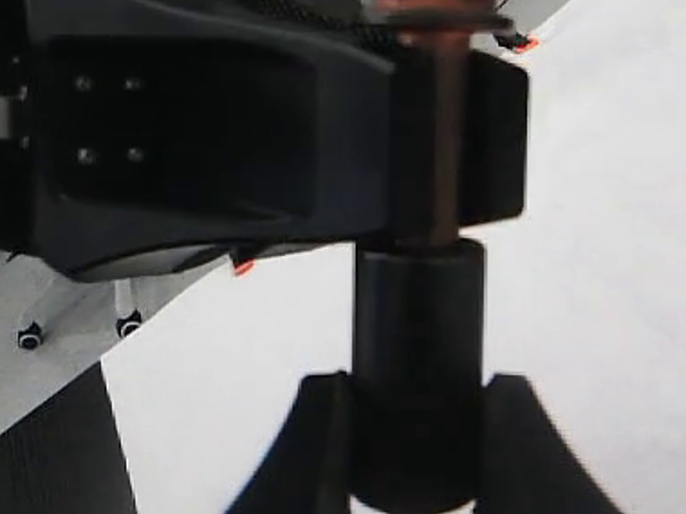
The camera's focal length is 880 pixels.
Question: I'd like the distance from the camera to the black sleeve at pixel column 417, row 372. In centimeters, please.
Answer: 10.9

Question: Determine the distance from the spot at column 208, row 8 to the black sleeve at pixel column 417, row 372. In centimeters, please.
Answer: 5.6

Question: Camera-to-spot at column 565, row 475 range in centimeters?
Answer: 9.2

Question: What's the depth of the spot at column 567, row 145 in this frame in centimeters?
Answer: 62.0

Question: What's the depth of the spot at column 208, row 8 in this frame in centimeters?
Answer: 12.0

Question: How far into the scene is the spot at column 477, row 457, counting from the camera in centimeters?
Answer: 10.7

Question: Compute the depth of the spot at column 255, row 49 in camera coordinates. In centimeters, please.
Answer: 11.9

